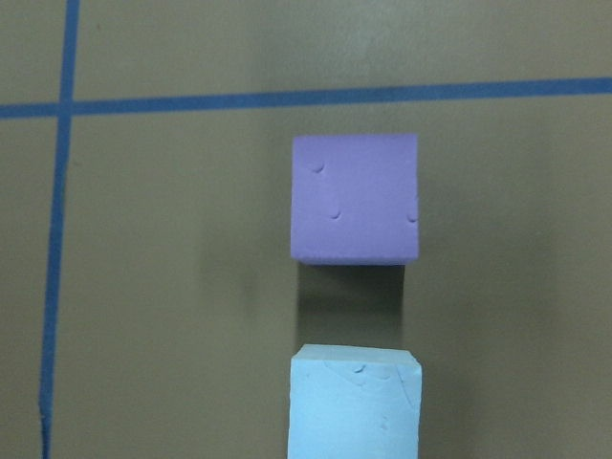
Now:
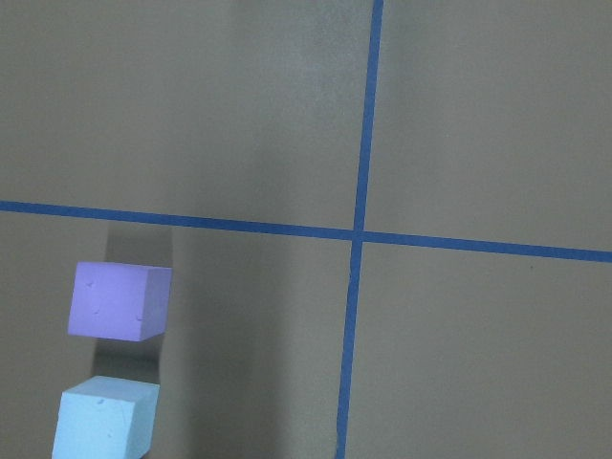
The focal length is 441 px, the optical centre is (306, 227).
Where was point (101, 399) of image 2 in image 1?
[361, 364]
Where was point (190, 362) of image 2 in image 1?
[455, 310]
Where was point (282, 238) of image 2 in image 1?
[580, 100]
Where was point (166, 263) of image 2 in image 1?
hidden
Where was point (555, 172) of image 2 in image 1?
out of view
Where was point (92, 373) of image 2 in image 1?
[297, 342]
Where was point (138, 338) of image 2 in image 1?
[414, 253]
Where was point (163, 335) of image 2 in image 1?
[403, 270]
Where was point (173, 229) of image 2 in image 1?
[399, 108]
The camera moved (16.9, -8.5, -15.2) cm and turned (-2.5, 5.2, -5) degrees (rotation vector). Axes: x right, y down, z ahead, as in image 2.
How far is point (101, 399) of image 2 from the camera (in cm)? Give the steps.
In image 1: (361, 364)
Lens distortion: small
With the camera's turn undone = (361, 364) rotated by (2.5, -5.2, 5) degrees = (309, 345)
Parallax in x = 309 - 101 = 208 px
Pixels from centre = 309 - 306 = 3 px
Depth = (focal length * move right - pixels from centre * move ahead) / parallax = (441 * 16.9 - 3 * (-15.2)) / 208 = (7452.9 - (-45.6)) / 208 = 7498.5 / 208 = 36.1 cm
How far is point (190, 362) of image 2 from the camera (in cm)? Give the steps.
In image 1: (455, 310)
Lens distortion: small
With the camera's turn undone = (455, 310) rotated by (2.5, -5.2, 5) degrees = (404, 299)
Parallax in x = 404 - 190 = 214 px
Pixels from centre = 404 - 306 = 98 px
Depth = (focal length * move right - pixels from centre * move ahead) / parallax = (441 * 16.9 - 98 * (-15.2)) / 214 = (7452.9 - (-1489.6)) / 214 = 8942.5 / 214 = 41.8 cm
